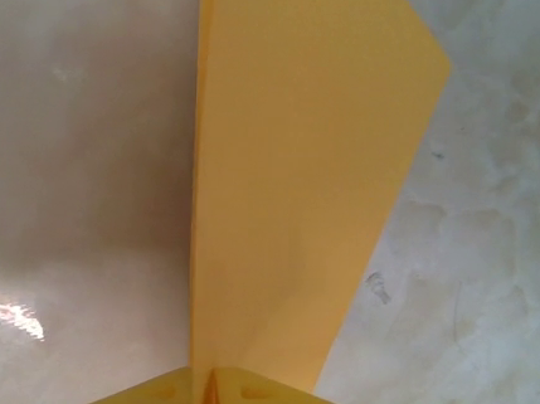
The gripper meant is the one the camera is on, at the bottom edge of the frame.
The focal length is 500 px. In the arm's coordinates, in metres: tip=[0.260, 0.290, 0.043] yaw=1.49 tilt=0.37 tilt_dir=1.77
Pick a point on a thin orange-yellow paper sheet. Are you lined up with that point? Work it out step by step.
Thin orange-yellow paper sheet: at (324, 72)
Where the gripper would land: (159, 296)
Error right in the picture ≈ 0.042 m
Error up in the picture ≈ 0.054 m
Picture right, in the arm's axes = (cos(yaw), sin(yaw)) = (cos(1.49), sin(1.49)) = (0.081, 0.997)
Picture up, in the arm's axes = (-sin(yaw), cos(yaw)) = (-0.997, 0.081)
Move = error right * picture right + error up * picture up = 0.042 * (0.081, 0.997) + 0.054 * (-0.997, 0.081) = (-0.050, 0.046) m
New position = tip + move = (0.260, 0.290) + (-0.050, 0.046) = (0.210, 0.336) m
Distance to move = sqrt((-0.050)^2 + 0.046^2) = 0.068 m
Lined up (within 0.02 m)? 0.068 >= 0.02, so no
